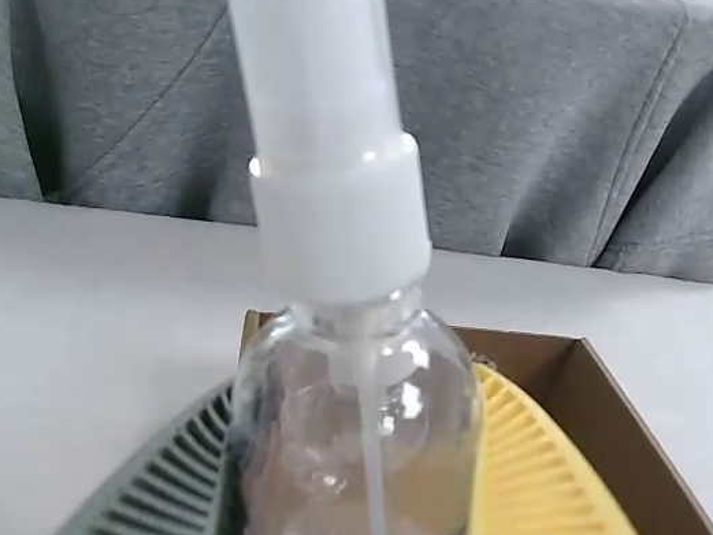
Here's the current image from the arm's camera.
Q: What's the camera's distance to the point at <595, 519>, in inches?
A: ~3.1 inches
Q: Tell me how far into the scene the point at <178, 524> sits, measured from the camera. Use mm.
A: ~87 millimetres
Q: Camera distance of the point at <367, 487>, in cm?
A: ~8.8 centimetres
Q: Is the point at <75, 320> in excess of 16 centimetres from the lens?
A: yes
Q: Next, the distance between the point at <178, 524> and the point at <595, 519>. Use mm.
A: ~56 millimetres
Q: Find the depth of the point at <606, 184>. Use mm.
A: ~458 millimetres
